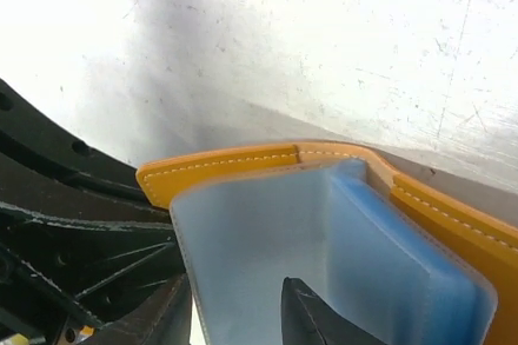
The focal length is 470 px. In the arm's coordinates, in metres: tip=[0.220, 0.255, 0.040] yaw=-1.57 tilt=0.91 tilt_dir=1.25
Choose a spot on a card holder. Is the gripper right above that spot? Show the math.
Card holder: at (253, 230)
Spot straight below the gripper: (235, 287)
Gap right in the image: about -0.001 m
Gap up in the image: about 0.018 m
Image right, in the arm's axes = (cos(yaw), sin(yaw)) = (cos(-1.57), sin(-1.57)) = (0.001, -1.000)
Image up, in the arm's axes = (-sin(yaw), cos(yaw)) = (1.000, 0.001)
Move = gap right * image right + gap up * image up = -0.001 * (0.001, -1.000) + 0.018 * (1.000, 0.001) = (0.018, 0.001) m
Target = tip + move = (0.220, 0.255) + (0.018, 0.001) = (0.238, 0.256) m
Length of the move = sqrt(0.018^2 + 0.001^2) = 0.018 m
Lined up (within 0.02 m)? 0.018 < 0.02, so yes
